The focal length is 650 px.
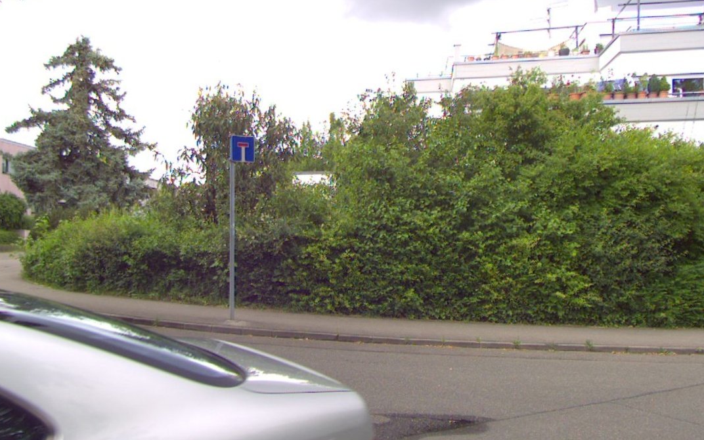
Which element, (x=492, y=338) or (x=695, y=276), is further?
(x=695, y=276)

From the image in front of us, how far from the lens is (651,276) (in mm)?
12372

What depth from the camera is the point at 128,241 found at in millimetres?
13512

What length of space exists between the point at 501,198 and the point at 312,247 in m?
3.41

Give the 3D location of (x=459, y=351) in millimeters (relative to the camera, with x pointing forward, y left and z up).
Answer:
(8838, -1405, -1693)

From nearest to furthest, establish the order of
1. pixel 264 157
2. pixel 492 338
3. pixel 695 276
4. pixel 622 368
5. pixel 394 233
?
pixel 622 368 → pixel 492 338 → pixel 394 233 → pixel 695 276 → pixel 264 157

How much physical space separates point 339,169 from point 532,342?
24.0 feet

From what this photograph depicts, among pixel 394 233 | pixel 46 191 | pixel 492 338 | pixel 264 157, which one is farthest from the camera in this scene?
pixel 46 191

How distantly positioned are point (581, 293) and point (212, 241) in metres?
6.82

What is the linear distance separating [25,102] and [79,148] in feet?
9.58

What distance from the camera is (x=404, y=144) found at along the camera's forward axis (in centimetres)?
1232

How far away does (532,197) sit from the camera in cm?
1226

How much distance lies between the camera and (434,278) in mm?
11635

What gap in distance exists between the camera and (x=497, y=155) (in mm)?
12796

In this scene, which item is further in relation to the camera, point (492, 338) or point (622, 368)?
point (492, 338)

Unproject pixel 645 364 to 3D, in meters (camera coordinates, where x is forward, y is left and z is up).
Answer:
(8.42, -3.56, -1.71)

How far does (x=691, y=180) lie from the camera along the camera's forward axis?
13.4 metres

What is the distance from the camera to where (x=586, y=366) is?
26.7 feet

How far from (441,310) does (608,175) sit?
3.77 metres

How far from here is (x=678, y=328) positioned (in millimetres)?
11157

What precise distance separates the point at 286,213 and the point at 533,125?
16.1 feet

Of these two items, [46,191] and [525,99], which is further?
[46,191]

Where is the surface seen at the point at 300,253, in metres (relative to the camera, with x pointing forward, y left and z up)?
(11.88, 0.97, -0.59)
